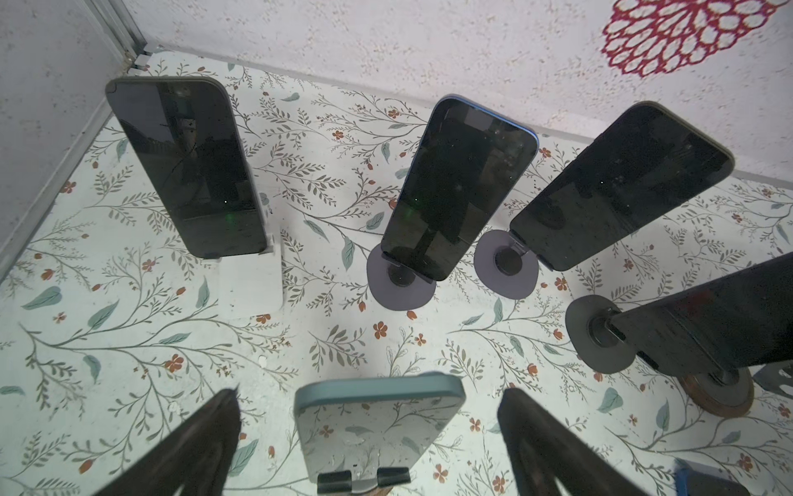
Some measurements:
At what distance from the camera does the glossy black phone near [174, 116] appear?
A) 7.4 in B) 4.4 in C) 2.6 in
A) 7.4 in
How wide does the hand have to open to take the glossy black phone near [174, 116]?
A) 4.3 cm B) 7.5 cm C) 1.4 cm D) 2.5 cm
B) 7.5 cm
